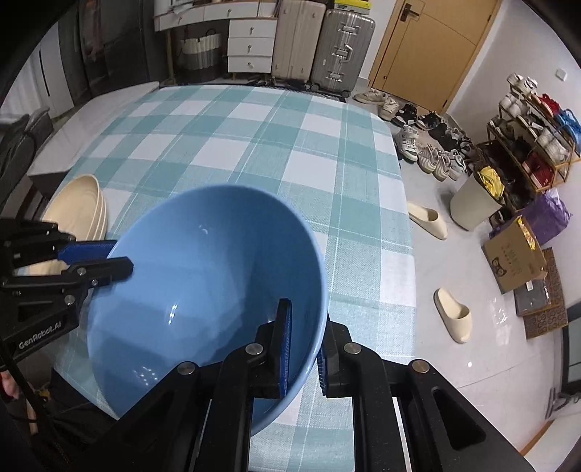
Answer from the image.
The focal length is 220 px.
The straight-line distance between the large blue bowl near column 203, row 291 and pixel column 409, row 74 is 2.443 metres.
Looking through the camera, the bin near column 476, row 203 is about 0.819 metres away.
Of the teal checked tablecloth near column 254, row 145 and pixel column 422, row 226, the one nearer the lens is the teal checked tablecloth near column 254, row 145.
